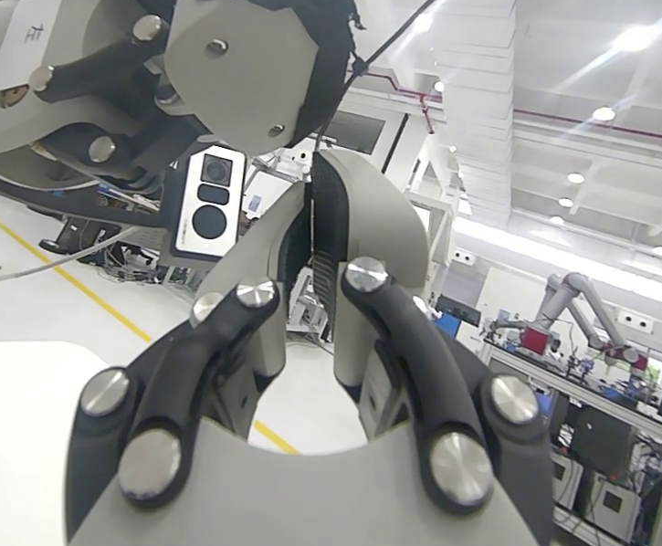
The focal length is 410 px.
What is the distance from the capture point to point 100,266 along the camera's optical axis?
3.816m

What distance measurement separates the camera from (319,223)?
115mm

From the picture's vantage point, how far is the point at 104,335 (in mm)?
2587

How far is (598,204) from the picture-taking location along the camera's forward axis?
6.463m

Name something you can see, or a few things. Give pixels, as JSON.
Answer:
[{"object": "zip tie", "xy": [363, 67]}]

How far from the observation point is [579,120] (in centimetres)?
531.1

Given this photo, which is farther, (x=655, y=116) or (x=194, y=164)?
(x=655, y=116)

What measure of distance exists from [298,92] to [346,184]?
0.037 metres

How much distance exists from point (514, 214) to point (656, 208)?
181.6cm

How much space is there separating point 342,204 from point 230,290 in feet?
0.114

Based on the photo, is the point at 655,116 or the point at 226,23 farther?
the point at 655,116

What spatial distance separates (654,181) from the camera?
5.637 m

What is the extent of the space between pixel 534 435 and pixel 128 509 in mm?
60

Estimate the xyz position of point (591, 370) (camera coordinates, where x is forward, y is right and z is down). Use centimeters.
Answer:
(368.0, 208.2, 70.7)

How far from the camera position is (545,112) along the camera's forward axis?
5445 mm

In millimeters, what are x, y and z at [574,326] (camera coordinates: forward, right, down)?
(3823, 2083, 390)

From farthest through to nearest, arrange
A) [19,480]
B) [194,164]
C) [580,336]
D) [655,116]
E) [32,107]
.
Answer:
1. [655,116]
2. [580,336]
3. [19,480]
4. [194,164]
5. [32,107]

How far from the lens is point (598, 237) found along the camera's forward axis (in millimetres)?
6381
